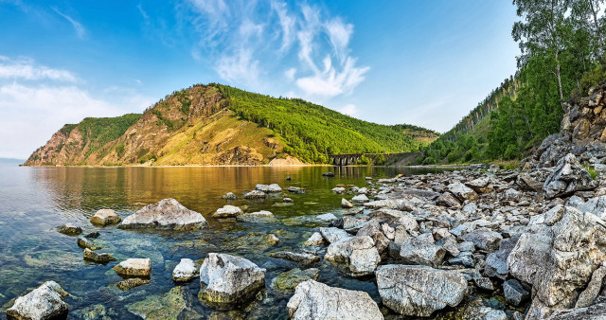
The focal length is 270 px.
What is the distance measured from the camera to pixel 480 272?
403 inches

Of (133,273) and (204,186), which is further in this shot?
(204,186)

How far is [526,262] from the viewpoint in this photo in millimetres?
8273

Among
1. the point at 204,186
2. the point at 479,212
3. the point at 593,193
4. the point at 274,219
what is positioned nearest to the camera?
the point at 593,193

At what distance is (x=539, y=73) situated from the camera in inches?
2160

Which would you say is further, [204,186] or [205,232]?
[204,186]

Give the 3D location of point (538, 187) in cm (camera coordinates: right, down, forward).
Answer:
(1766, 210, 2041)

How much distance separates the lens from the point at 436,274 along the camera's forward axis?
29.1 ft

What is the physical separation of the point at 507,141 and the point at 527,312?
298 ft

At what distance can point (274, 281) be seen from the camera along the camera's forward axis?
36.5 feet

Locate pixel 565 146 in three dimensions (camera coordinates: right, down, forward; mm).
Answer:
(33487, -1750, 34656)

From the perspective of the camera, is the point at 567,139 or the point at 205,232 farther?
the point at 567,139

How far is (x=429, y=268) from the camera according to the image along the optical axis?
9.26 m

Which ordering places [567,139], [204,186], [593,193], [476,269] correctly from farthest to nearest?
[204,186] → [567,139] → [593,193] → [476,269]

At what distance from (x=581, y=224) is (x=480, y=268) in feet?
12.9

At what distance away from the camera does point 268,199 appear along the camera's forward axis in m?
34.9

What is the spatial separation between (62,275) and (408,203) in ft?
78.9

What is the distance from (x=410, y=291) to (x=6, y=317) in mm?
12858

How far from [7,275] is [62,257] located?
7.96 feet

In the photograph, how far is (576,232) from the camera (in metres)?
7.17

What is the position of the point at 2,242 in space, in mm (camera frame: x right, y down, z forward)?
(-18293, 5041, 16547)

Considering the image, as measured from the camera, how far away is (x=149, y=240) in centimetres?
1695

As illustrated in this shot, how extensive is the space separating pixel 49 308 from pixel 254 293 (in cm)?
634
